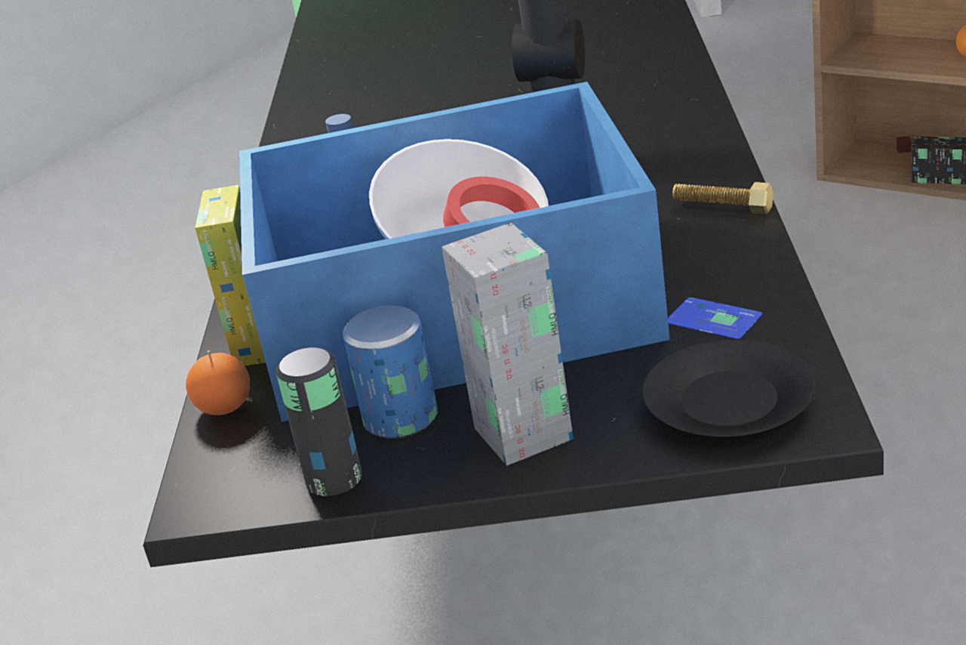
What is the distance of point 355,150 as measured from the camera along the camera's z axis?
159.4cm

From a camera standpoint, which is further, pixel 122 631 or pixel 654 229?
pixel 122 631

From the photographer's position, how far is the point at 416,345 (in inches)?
52.11

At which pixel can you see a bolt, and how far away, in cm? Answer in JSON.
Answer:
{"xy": [728, 195], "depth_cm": 164.8}

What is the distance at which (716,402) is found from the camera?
1.33 meters

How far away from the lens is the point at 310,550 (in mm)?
2322

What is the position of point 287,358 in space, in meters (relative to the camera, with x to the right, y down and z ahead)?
(-0.173, 0.032, 1.257)

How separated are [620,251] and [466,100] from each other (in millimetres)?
751

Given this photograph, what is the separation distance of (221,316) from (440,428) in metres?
0.28

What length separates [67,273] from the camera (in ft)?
10.93

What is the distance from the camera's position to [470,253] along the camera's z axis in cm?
123.4

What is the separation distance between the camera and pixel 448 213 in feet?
4.75

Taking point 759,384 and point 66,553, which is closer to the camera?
point 759,384

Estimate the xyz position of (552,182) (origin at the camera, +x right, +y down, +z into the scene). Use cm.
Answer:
(8.1, -16.3, 165.2)

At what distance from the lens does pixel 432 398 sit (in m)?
1.36

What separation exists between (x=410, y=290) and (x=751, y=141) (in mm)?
2192

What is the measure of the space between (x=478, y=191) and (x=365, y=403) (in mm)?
279

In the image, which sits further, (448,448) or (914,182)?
(914,182)

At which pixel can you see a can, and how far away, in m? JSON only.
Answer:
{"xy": [319, 421], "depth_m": 1.249}
